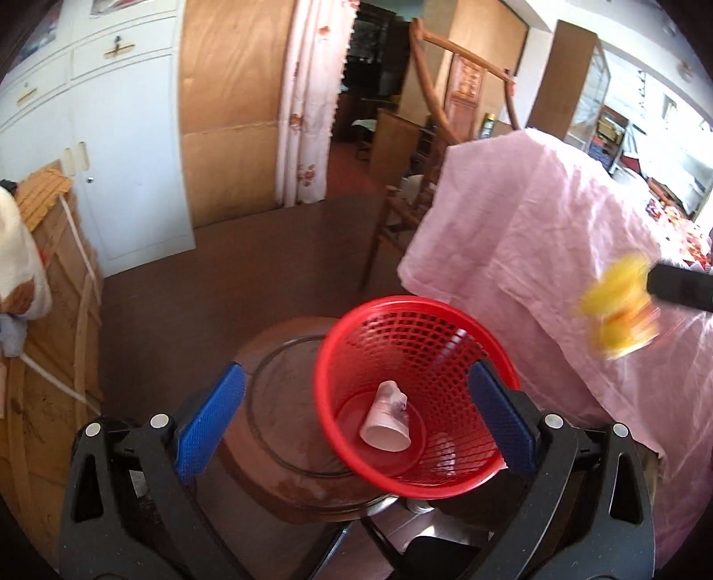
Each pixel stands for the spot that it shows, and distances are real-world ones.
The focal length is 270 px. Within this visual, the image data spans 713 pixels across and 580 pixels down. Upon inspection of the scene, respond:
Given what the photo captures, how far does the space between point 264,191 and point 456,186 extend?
1410 millimetres

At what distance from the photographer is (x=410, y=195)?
2.529 feet

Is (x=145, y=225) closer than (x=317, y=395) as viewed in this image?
No

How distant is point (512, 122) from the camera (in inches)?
31.91

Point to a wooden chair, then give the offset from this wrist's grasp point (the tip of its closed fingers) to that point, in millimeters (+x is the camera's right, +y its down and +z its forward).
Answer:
(415, 196), offset (165, -288, 616)

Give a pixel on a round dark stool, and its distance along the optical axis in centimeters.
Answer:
[285, 428], 33.6 centimeters

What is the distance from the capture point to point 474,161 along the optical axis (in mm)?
287

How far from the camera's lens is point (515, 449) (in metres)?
0.063

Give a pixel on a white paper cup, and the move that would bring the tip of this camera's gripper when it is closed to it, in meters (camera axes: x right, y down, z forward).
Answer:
(387,420), offset (0.038, 0.135, 0.186)

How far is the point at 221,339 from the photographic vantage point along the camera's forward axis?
0.830 m

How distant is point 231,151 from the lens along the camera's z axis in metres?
1.199

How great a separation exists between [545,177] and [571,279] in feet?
0.341

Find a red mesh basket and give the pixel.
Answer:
(417, 404)

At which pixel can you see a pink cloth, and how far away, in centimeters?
[557, 250], 21.5 centimeters

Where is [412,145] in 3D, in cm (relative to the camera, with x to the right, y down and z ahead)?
(41.7, -106.4, 186.3)

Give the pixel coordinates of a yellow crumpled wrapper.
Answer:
(622, 308)

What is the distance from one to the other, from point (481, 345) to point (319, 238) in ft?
3.747

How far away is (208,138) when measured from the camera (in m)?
1.084

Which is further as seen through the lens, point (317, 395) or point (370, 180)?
point (370, 180)

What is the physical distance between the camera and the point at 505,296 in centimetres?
30.1

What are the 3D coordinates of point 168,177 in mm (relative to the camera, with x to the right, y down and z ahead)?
(-728, -415, 813)

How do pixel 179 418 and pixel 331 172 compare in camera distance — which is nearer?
pixel 179 418

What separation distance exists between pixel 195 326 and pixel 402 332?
810 mm
